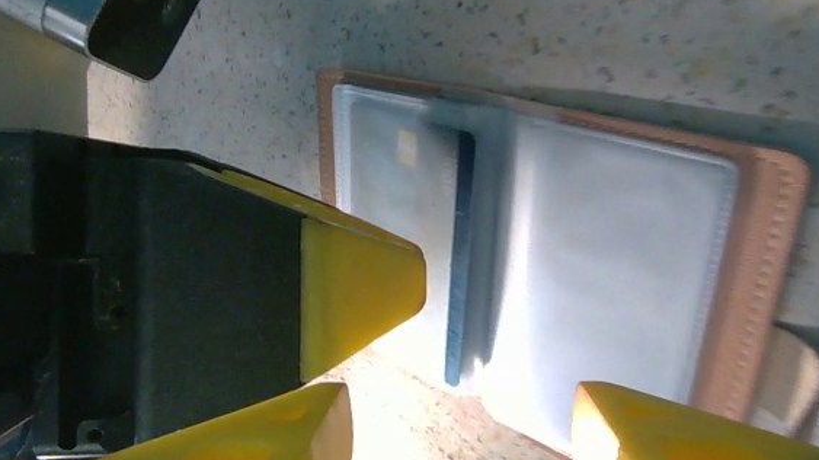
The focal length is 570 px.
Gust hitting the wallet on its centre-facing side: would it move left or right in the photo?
right
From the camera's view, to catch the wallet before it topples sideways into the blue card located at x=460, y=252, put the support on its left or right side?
left
